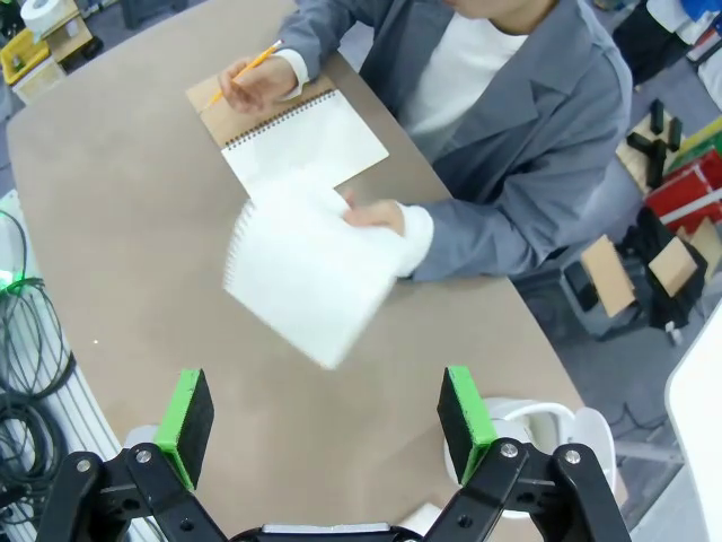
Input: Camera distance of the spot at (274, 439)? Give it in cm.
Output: Close to 49.3 centimeters.
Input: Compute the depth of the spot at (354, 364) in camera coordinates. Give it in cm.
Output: Maybe 52.7 centimeters.
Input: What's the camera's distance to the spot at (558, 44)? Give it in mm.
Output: It's roughly 387 millimeters from the lens.
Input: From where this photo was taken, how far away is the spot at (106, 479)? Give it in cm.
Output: Maybe 8.1 centimeters.
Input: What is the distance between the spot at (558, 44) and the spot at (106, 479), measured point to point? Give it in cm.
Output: Roughly 53.7 centimeters in a straight line.
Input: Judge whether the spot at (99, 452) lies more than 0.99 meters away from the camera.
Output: no
